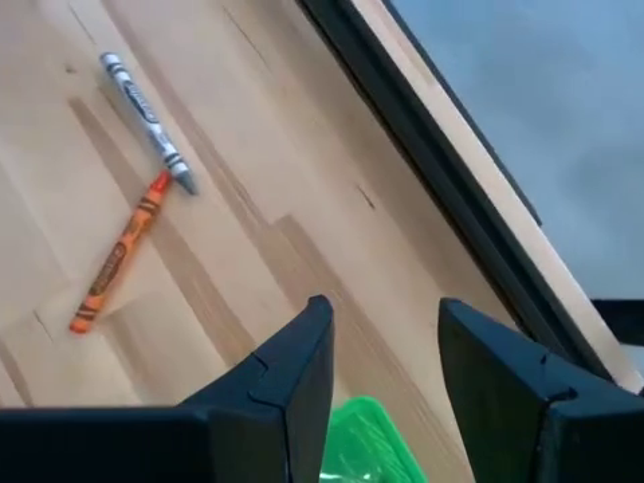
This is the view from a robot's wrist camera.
**Question:** Horizontally in the image, which side of the gripper is the grey crayon seen at [177, 167] on?
**Answer:** left

**Question:** Toward the grey crayon seen at [177, 167], how far does the orange crayon seen at [148, 207] need to go in each camera direction: left/right, up/down, forward/back?
**Answer:** 14 millimetres right, 22 millimetres up, 4 millimetres forward

